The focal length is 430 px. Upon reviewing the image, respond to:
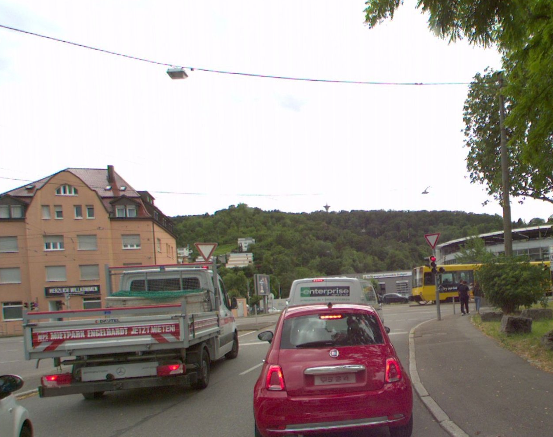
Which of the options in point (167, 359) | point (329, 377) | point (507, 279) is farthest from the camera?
point (507, 279)

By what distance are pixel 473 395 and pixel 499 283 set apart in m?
12.4

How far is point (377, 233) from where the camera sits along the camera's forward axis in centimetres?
3625

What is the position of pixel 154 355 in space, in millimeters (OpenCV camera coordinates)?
(-1816, 2115, 7106)

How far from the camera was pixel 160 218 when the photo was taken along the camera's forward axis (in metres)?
60.4

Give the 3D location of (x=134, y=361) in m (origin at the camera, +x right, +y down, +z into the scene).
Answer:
(-2.16, 2.27, 7.35)

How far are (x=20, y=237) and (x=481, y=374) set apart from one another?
54547 mm

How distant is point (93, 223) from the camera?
174 ft

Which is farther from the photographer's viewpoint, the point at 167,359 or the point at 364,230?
the point at 364,230

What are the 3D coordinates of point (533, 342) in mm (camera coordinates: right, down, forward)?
(5629, 2608, 8111)

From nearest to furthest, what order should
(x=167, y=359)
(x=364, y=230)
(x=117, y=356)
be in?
(x=167, y=359)
(x=117, y=356)
(x=364, y=230)

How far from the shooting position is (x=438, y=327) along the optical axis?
567 inches

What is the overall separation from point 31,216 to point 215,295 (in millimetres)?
49073

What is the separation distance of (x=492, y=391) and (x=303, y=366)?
312cm

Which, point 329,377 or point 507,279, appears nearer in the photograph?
point 329,377

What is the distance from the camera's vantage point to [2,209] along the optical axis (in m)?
53.7

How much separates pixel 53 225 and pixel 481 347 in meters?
51.5

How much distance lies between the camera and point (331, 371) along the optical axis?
3894mm

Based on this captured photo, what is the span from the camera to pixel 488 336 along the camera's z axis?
1046 centimetres

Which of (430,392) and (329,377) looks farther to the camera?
(430,392)

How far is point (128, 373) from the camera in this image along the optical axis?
278 inches

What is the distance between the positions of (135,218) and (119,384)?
48083 mm

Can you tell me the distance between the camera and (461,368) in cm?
694
